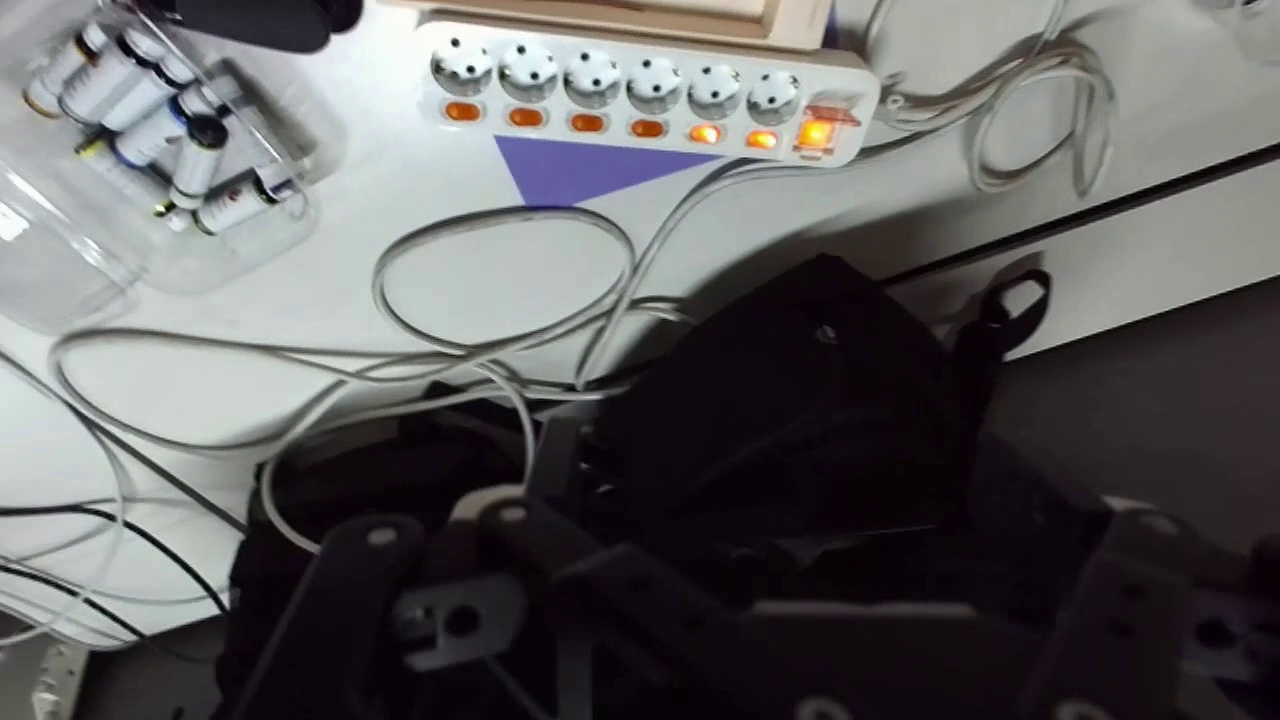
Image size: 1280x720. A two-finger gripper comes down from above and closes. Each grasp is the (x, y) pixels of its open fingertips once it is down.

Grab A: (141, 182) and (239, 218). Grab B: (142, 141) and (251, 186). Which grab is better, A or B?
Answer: B

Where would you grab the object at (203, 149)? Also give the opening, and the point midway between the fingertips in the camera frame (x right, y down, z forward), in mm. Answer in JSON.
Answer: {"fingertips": [[164, 142], [235, 173]], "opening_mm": 45, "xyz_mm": [-305, -141, 506]}

